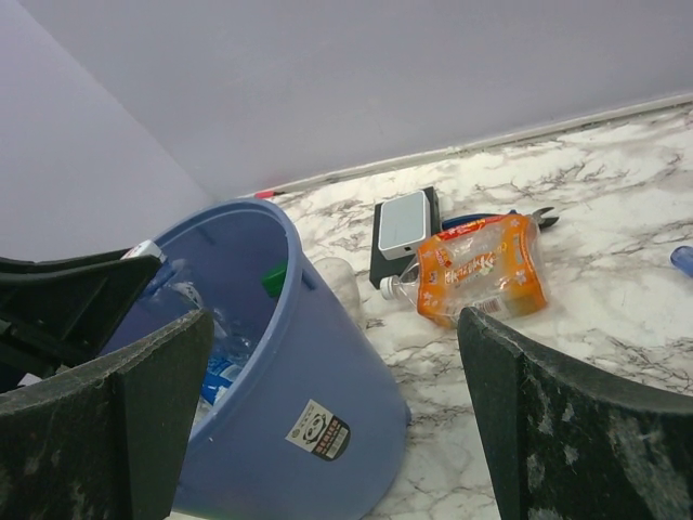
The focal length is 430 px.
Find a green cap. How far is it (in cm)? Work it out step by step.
Location: (273, 281)
Opposite edges: (269, 295), (277, 266)
Apparent size = √((277 − 269)² + (295 − 266)²) = 30 px
Physical size ≈ 2.7 cm
Depth = focal length × physical size / apparent size = 430 × 2.7 / 30 = 38.7 cm
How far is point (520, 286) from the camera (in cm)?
43.5
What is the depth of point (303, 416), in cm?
28.6
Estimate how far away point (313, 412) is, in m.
0.294
